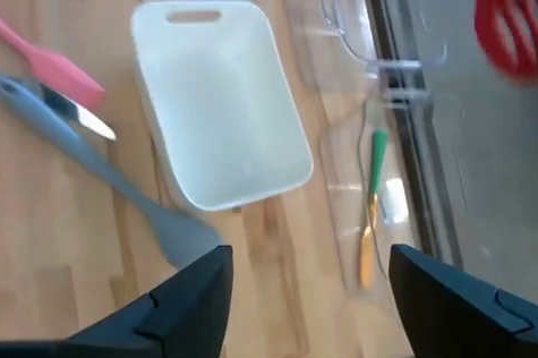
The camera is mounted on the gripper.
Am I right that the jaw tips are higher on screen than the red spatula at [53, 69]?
no

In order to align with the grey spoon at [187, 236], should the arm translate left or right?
left

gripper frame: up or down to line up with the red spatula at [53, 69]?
up

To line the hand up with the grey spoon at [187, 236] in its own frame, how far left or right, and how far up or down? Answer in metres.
0.114 m to the left / 0.116 m down

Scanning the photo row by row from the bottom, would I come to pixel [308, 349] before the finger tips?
yes

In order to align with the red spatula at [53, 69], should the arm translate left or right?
left

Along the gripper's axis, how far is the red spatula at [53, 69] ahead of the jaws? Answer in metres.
0.275 m

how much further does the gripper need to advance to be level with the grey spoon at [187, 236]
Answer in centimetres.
25.6 cm

